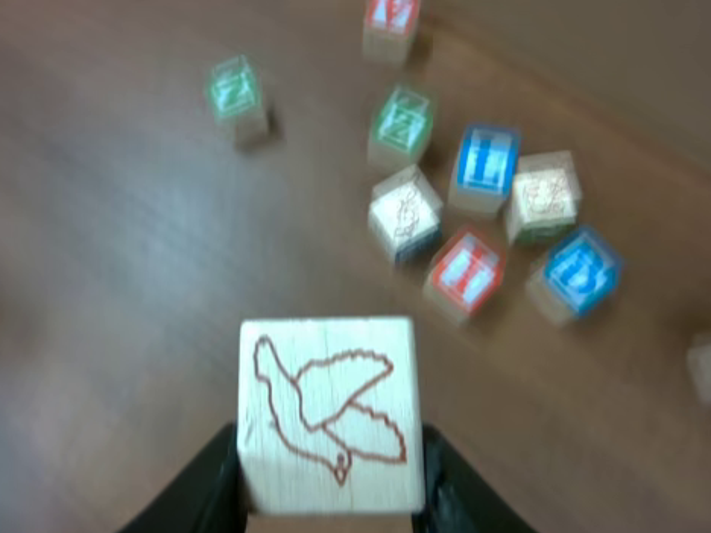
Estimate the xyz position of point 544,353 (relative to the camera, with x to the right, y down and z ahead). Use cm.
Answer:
(10.9, 5.0, 28.9)

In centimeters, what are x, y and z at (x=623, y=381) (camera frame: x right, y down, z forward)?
(15.1, 6.5, 28.5)

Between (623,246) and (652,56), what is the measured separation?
10.9cm

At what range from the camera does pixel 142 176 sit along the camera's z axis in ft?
1.054

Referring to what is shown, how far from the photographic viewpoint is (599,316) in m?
0.295

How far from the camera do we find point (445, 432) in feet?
0.904

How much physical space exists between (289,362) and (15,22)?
42.4 cm

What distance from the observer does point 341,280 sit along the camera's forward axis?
0.985ft

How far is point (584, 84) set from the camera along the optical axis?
32.7cm

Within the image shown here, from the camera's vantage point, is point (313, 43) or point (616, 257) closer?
point (616, 257)

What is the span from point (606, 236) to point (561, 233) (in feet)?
0.107

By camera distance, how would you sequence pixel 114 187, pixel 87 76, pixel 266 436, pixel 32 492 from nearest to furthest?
pixel 266 436 < pixel 32 492 < pixel 114 187 < pixel 87 76

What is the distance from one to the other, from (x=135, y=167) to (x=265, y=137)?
0.089m

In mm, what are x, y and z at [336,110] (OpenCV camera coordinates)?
(-13, -107, 335)

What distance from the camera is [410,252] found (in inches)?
11.71

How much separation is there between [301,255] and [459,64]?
0.569ft

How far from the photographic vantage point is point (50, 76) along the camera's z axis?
34.5 cm

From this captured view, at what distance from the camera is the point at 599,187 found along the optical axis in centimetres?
31.7

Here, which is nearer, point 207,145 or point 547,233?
point 547,233

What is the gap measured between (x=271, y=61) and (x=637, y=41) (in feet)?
0.750

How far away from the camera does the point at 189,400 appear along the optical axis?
0.279 metres

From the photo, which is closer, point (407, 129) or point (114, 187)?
point (407, 129)

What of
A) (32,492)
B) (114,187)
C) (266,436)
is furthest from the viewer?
(114,187)
